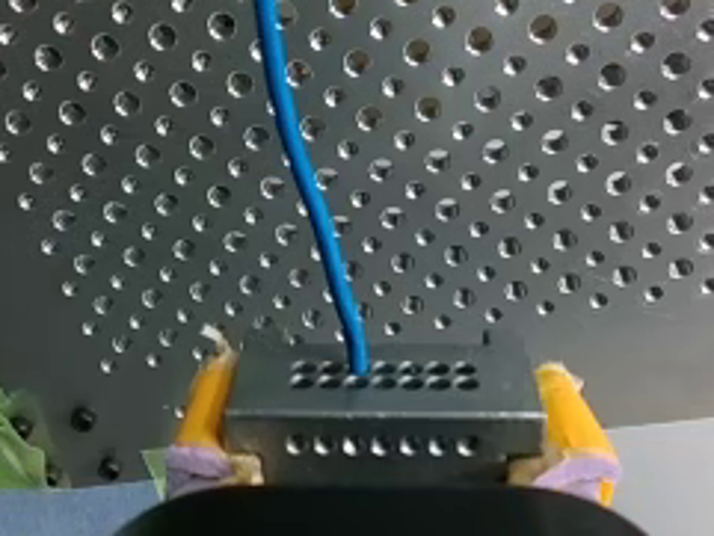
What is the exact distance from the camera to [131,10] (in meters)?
0.288

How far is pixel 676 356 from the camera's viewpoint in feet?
1.155

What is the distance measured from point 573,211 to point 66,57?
181 mm

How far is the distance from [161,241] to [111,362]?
0.071m

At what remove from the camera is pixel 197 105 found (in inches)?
11.93

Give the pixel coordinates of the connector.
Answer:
[380,419]

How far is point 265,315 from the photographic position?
1.159 feet

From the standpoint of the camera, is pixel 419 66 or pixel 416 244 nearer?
pixel 419 66

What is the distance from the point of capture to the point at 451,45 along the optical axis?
0.938ft

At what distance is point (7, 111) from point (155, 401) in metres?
0.138

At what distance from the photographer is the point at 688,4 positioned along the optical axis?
0.274 m

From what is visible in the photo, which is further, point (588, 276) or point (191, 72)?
point (588, 276)

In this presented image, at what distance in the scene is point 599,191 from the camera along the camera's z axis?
1.023 feet

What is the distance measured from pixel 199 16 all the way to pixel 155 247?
3.65 inches

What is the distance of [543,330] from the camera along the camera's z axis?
348 millimetres

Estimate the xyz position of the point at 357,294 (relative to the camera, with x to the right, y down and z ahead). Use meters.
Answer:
(0.000, 0.010, 0.344)

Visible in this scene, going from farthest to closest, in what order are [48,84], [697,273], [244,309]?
[244,309]
[697,273]
[48,84]

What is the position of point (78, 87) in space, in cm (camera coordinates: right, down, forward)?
(-9.4, -6.1, 30.2)
